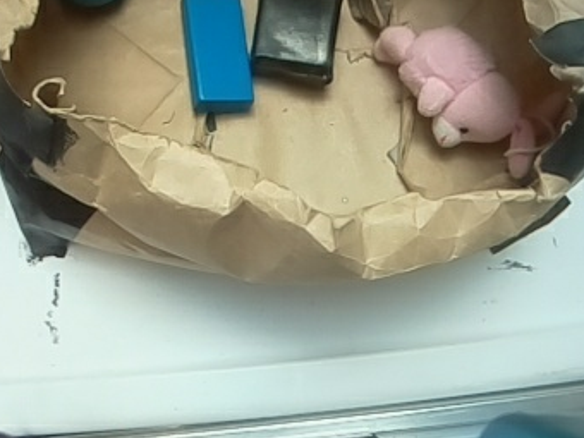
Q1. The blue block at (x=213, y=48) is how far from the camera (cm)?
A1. ~29.5 cm

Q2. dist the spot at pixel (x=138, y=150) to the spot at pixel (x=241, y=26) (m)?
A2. ~0.135 m

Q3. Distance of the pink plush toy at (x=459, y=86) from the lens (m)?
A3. ~0.286 m

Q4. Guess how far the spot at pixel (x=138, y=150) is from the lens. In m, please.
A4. ~0.193 m

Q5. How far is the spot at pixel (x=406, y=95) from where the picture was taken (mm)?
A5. ~313 mm

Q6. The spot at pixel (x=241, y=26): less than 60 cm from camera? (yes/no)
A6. Yes

